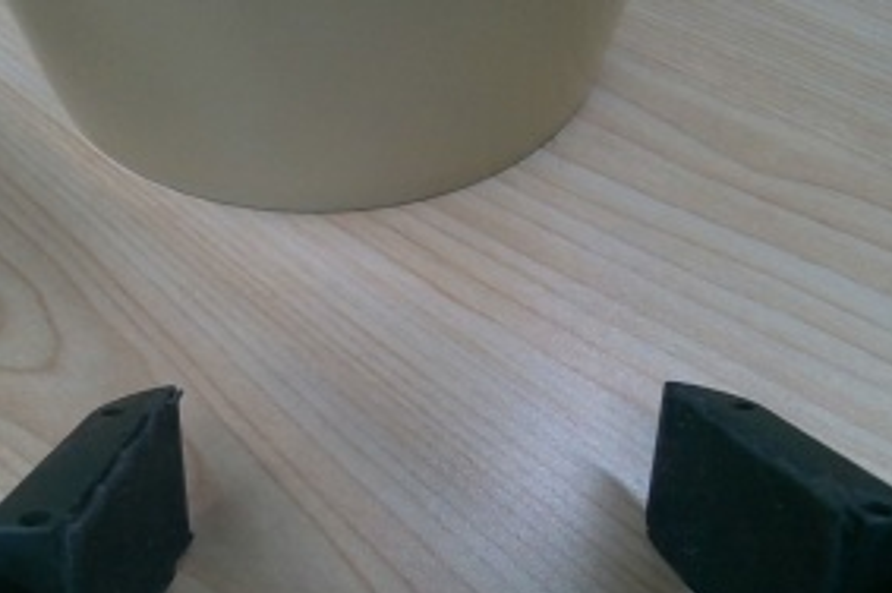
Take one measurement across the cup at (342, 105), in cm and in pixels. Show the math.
True size ≈ 10.3 cm
Opposite edges: (67, 105), (578, 105)
Size in pixels = 578 - 67 = 511 px
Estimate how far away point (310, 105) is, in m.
0.11
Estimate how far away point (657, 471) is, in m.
0.09
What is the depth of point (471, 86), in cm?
11.6
